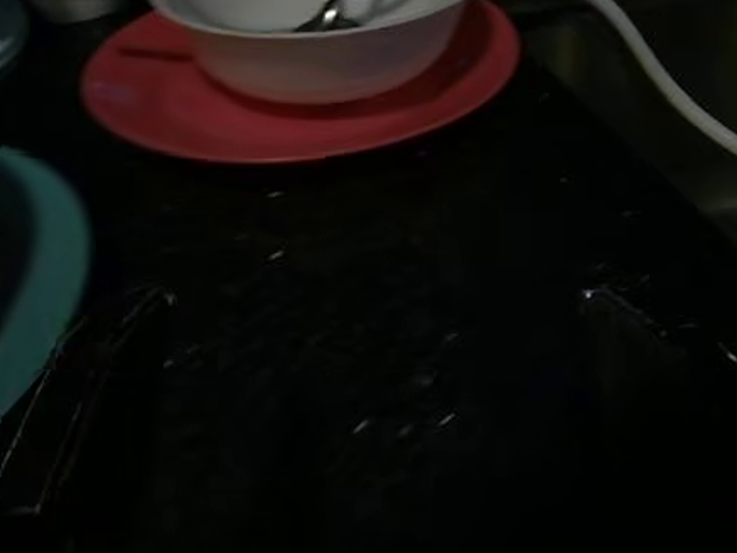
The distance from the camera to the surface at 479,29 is 35.3 centimetres.
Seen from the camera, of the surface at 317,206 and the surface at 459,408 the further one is the surface at 317,206.
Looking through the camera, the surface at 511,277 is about 24.0 centimetres away.
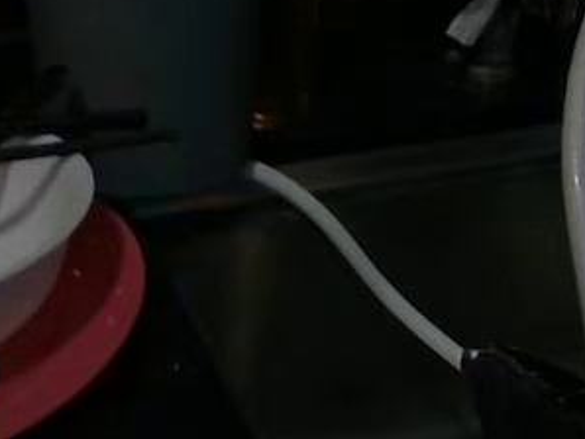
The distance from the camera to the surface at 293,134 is 47.8 centimetres.
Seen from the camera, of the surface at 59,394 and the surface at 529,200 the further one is the surface at 529,200.
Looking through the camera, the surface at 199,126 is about 39.0 centimetres away.
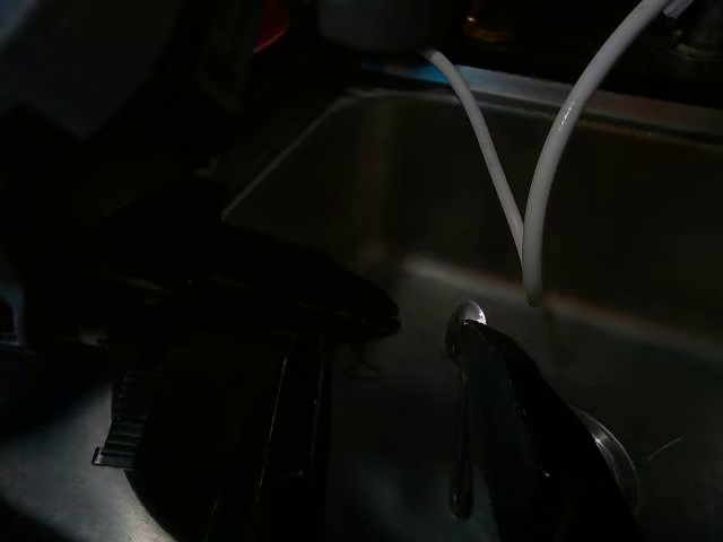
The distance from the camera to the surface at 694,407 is 40.2 centimetres.
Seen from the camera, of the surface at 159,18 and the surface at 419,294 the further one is the surface at 419,294.
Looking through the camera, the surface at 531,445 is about 6.9 centimetres away.
